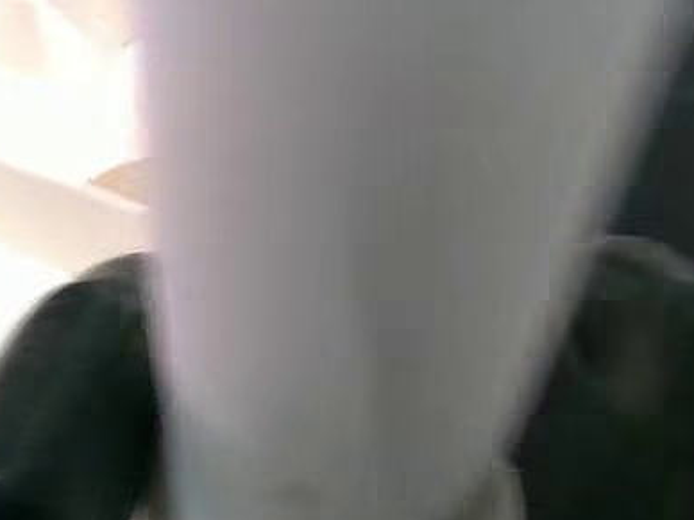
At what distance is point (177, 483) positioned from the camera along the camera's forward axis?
7.5 cm

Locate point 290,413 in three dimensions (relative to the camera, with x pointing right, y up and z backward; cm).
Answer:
(-0.5, -1.3, -6.2)

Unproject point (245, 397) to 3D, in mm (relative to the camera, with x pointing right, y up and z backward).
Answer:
(-9, -12, -63)

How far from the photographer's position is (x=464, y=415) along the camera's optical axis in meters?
0.067

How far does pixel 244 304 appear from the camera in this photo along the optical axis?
0.060 m

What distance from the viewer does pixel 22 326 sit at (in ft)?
0.226

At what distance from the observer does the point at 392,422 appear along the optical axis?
0.063 m

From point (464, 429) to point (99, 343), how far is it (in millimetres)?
34

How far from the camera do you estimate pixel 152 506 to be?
0.260 ft

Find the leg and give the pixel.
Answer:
(374, 143)

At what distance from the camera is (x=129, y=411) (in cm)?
6.7

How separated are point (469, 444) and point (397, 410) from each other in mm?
12

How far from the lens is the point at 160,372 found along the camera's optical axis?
71 millimetres
